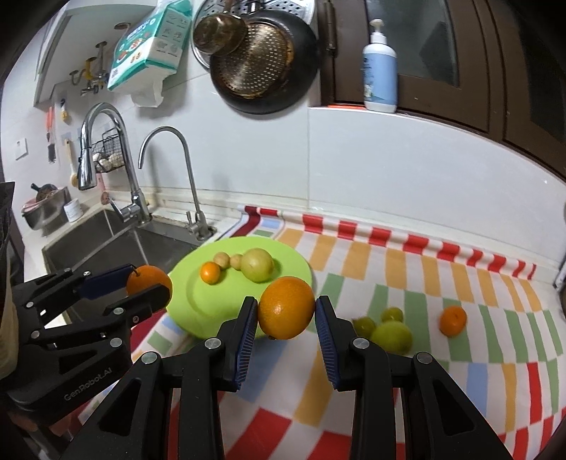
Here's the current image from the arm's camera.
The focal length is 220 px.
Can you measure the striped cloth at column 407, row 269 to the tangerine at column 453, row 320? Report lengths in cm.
14.2 centimetres
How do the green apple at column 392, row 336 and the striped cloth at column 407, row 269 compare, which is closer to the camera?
The green apple
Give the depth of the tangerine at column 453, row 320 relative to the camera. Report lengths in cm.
20.6 centimetres
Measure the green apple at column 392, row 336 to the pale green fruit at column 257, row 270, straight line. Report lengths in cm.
19.4 centimetres
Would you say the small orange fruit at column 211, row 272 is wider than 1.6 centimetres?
Yep
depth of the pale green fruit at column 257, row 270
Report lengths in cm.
30.1 centimetres
